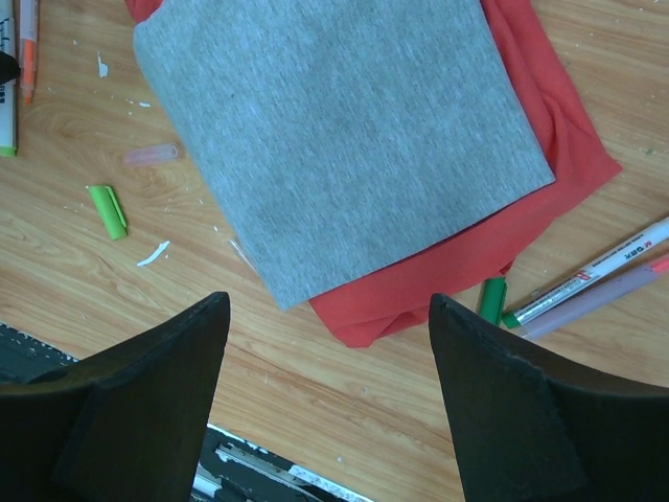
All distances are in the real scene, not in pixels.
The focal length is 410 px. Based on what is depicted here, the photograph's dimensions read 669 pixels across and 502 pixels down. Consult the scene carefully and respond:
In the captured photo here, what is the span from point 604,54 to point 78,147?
0.350 metres

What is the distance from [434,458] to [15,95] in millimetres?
405

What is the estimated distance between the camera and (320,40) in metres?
0.216

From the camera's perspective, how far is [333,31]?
0.704ft

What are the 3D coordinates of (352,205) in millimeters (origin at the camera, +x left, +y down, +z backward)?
(-12, -24, -231)

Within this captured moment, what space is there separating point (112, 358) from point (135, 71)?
26.1 cm

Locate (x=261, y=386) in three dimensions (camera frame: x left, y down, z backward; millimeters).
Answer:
(51, 101, -297)

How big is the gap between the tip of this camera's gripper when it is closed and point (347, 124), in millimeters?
114

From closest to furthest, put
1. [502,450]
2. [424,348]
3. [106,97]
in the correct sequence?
[502,450] → [424,348] → [106,97]

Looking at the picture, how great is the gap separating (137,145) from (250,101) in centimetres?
11.1

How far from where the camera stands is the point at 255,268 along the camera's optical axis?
0.850ft

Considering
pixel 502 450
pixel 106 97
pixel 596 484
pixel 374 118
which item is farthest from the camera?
pixel 106 97

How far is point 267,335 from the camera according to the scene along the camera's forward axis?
0.952ft

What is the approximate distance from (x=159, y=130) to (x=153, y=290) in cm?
11.7

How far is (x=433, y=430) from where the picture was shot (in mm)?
274

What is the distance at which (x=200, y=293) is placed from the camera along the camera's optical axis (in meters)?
0.297

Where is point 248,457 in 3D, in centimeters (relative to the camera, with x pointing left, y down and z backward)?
(6.4, 16.0, -30.9)

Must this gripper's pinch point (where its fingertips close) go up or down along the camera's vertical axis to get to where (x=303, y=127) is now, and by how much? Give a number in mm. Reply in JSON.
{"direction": "up", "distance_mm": 87}

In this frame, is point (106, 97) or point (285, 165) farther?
point (106, 97)

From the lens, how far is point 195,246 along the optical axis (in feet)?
0.958

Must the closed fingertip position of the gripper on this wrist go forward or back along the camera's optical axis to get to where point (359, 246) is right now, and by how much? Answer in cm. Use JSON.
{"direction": "forward", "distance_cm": 8.5}

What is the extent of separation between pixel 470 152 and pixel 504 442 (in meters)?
0.162

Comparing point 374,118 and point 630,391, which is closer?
point 630,391

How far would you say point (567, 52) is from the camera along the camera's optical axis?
0.226m

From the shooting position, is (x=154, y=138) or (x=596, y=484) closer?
(x=596, y=484)

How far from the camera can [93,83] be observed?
29.0cm

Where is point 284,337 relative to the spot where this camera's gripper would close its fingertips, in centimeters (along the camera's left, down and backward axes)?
(2.7, 4.3, -13.8)
